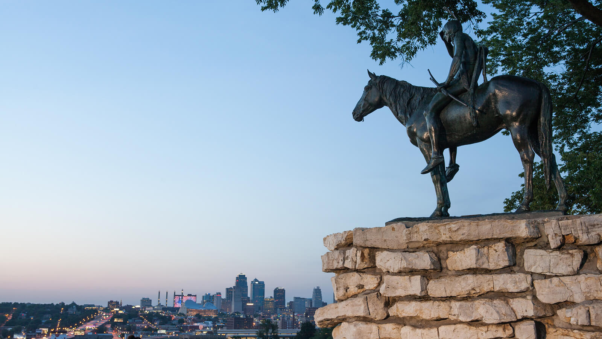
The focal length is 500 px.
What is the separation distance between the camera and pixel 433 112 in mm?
5078

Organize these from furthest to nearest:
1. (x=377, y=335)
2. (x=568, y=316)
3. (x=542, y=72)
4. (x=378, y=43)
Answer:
(x=542, y=72) > (x=378, y=43) > (x=377, y=335) > (x=568, y=316)

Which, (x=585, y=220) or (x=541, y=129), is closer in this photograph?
(x=585, y=220)

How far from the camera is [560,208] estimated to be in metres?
4.52

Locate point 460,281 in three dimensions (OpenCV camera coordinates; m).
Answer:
(1.33, 0.93, 4.14)

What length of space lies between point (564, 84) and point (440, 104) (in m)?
8.45

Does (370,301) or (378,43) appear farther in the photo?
(378,43)

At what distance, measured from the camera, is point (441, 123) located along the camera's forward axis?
16.7ft

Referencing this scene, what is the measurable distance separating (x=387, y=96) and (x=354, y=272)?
2.12 m

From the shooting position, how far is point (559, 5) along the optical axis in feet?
38.3

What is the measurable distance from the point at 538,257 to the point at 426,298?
97 centimetres

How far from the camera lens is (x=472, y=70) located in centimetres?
503

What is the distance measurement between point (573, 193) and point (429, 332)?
9.35 m

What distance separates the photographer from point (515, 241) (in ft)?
13.4

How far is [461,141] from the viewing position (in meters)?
5.10

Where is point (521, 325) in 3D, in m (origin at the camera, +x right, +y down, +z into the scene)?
(1.71, 1.21, 3.85)

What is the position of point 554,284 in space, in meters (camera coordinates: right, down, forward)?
(1.94, 0.88, 3.81)

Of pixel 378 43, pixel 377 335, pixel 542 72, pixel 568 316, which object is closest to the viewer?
pixel 568 316

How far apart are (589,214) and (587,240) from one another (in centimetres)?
24

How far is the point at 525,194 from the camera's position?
15.5ft

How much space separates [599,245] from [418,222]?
1.45m

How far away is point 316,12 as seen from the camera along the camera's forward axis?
31.1ft
